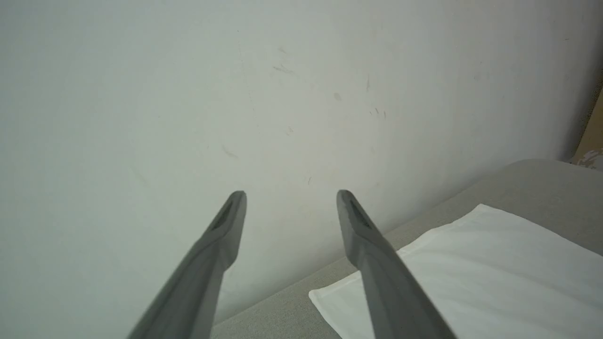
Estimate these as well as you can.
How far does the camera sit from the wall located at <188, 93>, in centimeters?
Around 30.8 cm.
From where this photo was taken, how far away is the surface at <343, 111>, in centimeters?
Approximately 39.7 cm.
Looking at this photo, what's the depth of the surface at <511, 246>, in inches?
Roughly 13.8 in.
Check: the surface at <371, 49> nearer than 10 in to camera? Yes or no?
No.
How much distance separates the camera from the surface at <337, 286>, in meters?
That's 0.362 m.
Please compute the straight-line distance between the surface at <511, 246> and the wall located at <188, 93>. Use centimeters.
52.8 cm or so.
